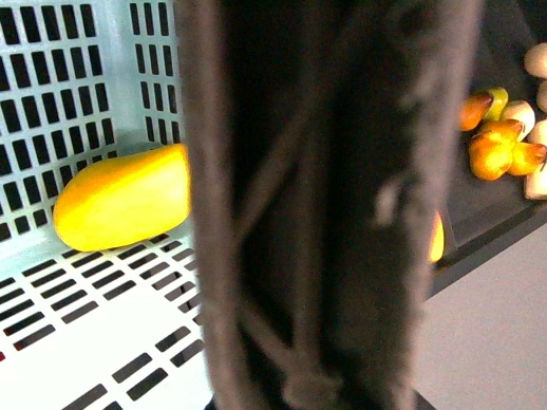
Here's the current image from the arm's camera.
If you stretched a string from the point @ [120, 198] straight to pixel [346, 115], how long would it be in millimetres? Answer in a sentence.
Taking depth into account, the point @ [120, 198] and pixel [346, 115] are 228 millimeters apart.

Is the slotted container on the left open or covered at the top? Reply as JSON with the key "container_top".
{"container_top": "open"}

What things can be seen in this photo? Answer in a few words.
Slotted plastic basket, yellow fruit-like object, dark gripper part, dark tray, small orange and pale items

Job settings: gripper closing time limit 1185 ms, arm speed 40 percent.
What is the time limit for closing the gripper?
The gripper closing time limit is 1185 ms.

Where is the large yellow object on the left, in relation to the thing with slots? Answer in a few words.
Inside the slotted basket

